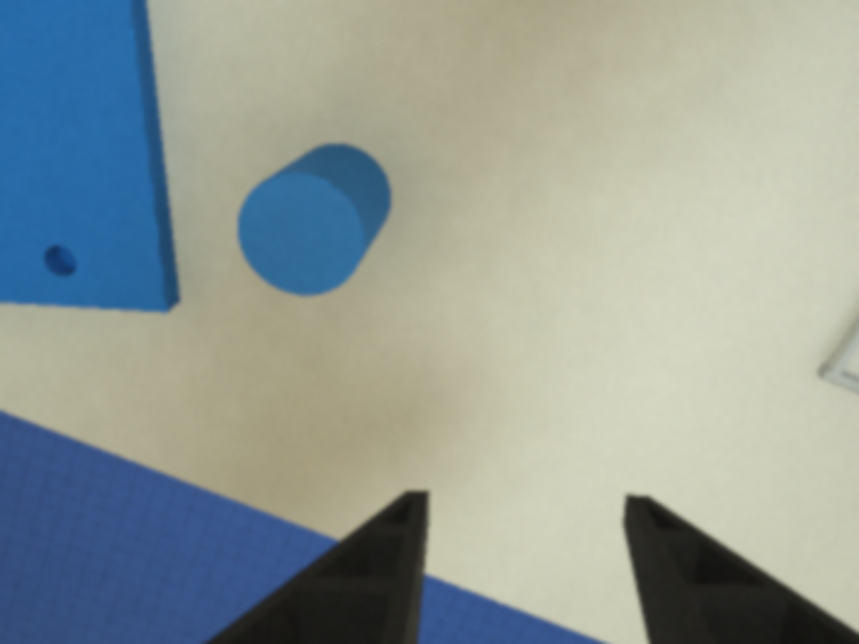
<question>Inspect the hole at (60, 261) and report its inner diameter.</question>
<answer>roughly 0.5 inches</answer>
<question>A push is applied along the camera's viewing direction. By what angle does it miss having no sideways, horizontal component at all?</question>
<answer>roughly 24 degrees</answer>
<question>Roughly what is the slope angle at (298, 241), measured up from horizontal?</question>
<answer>roughly 0 degrees</answer>
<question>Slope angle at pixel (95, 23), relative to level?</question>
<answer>roughly 0 degrees</answer>
